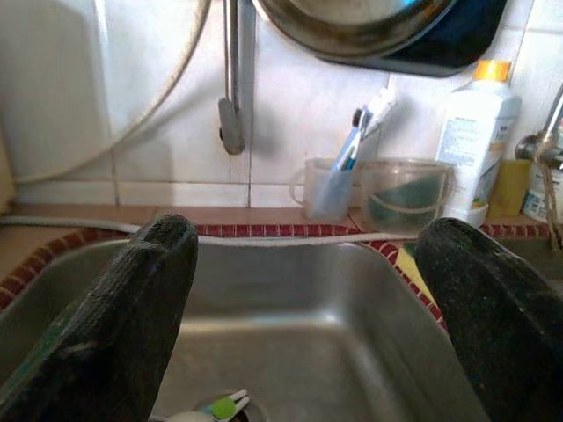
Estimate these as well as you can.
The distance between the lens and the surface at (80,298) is 6.4 cm.
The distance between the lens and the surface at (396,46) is 42.2 cm.
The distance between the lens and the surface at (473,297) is 7.5 cm.
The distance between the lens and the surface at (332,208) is 48.4 cm.
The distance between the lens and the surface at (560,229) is 53.8 cm.
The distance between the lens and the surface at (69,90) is 43.9 cm.
